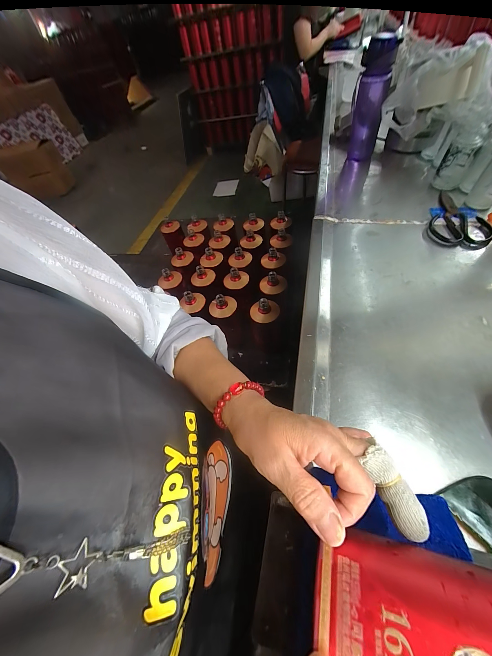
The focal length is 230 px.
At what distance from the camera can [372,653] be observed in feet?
0.379

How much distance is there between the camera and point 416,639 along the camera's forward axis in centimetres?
11.4

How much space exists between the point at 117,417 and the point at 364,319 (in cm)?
67.9

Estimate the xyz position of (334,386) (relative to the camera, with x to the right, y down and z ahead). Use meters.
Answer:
(0.119, 0.079, 0.315)

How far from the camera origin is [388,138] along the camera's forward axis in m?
0.713

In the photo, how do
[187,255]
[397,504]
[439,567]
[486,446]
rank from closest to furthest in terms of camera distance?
[439,567] < [397,504] < [486,446] < [187,255]

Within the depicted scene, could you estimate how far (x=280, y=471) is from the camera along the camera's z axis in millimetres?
162

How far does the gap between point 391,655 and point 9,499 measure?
195mm

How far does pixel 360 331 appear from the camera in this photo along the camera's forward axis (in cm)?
70.6

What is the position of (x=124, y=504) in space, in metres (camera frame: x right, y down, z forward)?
(-0.073, 0.107, 0.142)

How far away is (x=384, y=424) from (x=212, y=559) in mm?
236

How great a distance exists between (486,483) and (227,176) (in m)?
2.526

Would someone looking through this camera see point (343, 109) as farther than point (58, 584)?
Yes

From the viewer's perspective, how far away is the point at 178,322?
310 mm

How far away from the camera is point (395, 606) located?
4.86 inches

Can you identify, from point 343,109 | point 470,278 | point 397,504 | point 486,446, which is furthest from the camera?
point 343,109

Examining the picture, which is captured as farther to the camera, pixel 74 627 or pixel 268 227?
pixel 268 227

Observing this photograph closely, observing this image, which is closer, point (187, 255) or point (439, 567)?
point (439, 567)

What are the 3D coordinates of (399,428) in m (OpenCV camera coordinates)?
(0.181, 0.119, 0.277)

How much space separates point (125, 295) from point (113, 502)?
0.572ft

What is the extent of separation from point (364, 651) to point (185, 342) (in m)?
0.254

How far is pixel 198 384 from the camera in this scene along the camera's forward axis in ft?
0.819

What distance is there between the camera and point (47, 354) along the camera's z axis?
0.484ft
